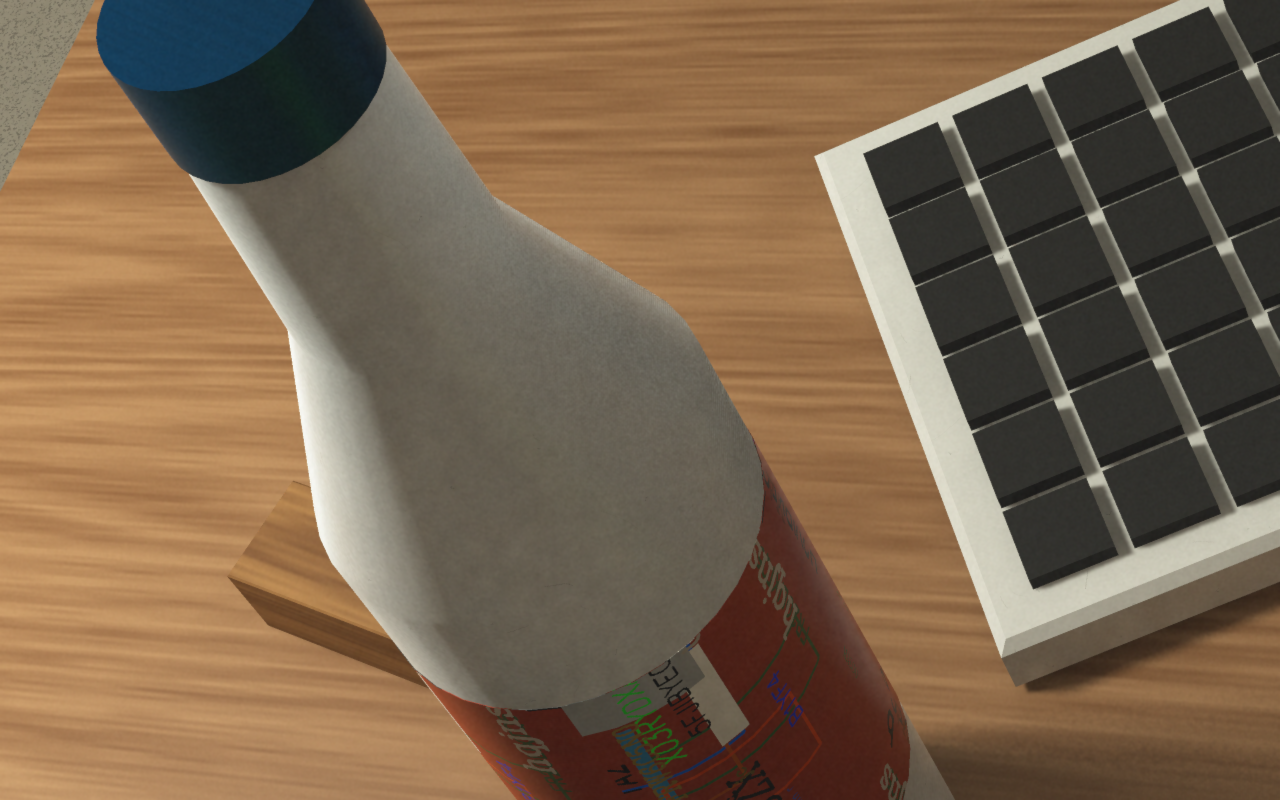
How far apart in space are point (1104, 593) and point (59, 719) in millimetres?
218

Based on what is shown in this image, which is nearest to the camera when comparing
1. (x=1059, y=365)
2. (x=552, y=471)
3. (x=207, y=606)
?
(x=552, y=471)

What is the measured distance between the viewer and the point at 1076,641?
20.77 inches

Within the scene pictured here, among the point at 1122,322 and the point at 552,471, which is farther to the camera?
the point at 1122,322

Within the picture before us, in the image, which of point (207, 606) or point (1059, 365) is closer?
point (1059, 365)

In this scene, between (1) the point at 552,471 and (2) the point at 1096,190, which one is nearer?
(1) the point at 552,471

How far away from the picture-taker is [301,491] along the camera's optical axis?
1.959 ft

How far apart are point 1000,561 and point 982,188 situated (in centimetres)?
8.7

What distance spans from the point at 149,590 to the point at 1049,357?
193 millimetres

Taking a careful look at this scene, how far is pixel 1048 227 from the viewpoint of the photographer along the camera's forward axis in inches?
22.67

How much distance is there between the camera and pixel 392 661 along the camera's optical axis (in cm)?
57.9

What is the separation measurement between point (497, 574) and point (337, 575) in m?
0.183

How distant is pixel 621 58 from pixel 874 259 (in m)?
0.105

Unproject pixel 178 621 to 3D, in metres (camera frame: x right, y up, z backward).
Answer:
(-0.094, -0.045, -0.615)

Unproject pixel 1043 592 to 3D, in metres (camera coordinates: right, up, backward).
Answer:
(0.070, -0.034, -0.529)

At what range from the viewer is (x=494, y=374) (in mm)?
389

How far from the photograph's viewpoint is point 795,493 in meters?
0.579

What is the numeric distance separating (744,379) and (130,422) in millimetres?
141

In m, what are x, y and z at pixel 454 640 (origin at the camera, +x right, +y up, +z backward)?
(-0.025, -0.033, -0.413)

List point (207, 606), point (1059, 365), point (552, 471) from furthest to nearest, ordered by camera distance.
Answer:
1. point (207, 606)
2. point (1059, 365)
3. point (552, 471)

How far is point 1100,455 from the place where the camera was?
21.17 inches

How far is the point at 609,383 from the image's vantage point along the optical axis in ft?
1.311

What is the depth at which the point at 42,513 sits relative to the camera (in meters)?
0.646
